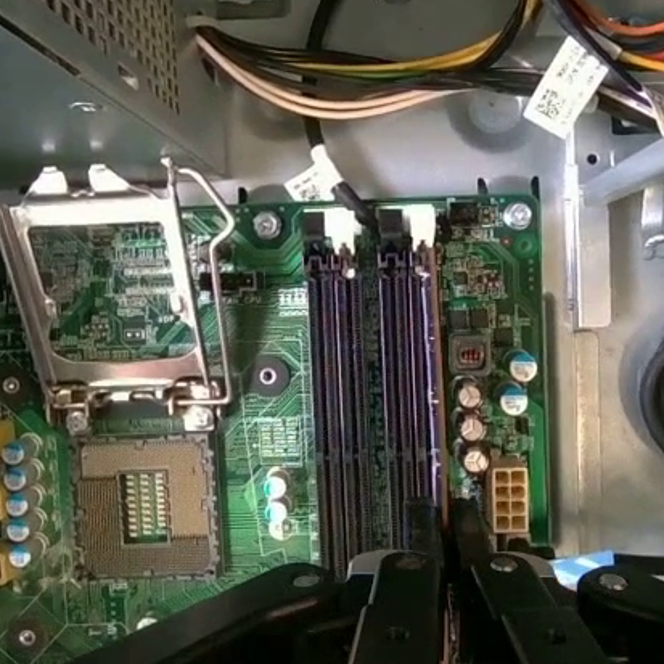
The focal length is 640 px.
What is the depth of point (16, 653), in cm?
18.6
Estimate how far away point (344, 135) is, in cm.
19.0
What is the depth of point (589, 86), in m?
0.15
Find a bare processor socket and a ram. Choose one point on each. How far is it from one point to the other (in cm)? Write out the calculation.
Bare processor socket: pixel (143, 507), depth ≈ 18.4 cm
Ram: pixel (431, 410), depth ≈ 17.4 cm
Offset across the image ≈ 8.8 cm
Depth offset = 18.4 − 17.4 = 1.0 cm
Total distance = √(offset across the image² + depth offset²) = √(8.8² + 1.0²) = 8.9 cm
